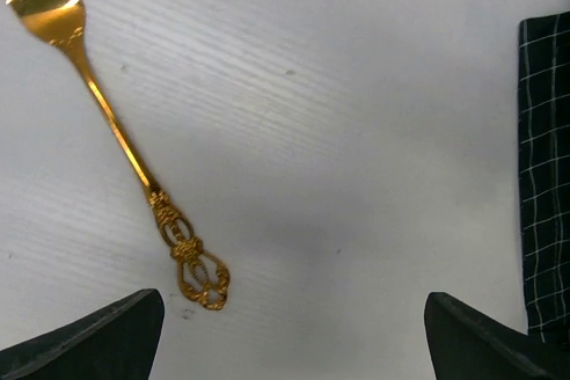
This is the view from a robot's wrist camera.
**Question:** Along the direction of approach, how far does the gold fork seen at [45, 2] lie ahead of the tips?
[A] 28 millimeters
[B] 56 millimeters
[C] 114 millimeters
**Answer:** C

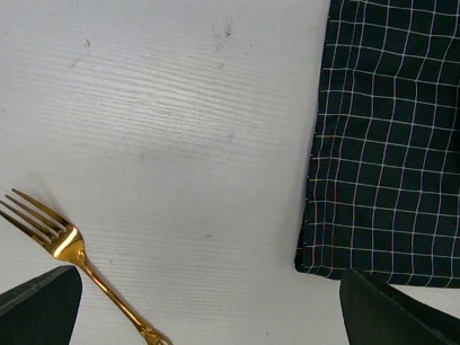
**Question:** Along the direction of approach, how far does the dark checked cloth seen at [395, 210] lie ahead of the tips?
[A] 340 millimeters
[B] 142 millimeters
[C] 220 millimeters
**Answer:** B

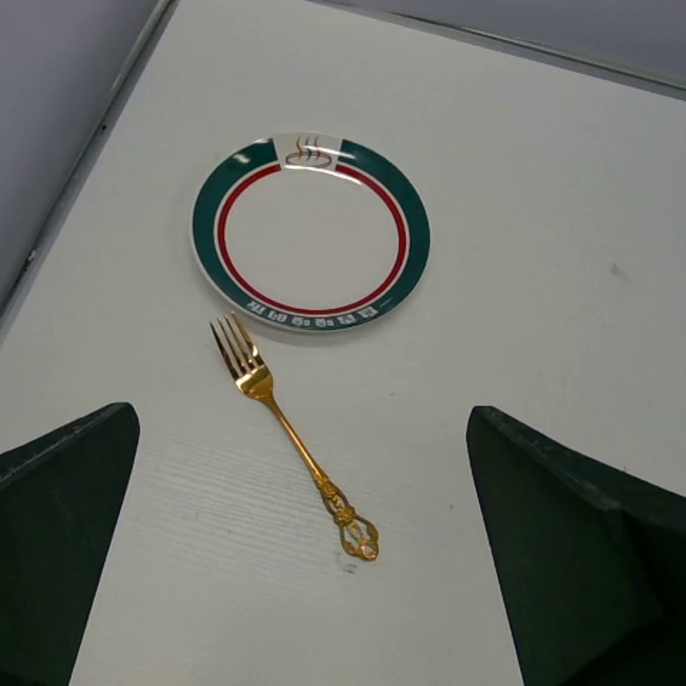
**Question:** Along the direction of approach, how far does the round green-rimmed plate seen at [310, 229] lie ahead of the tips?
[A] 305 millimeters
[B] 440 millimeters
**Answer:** A

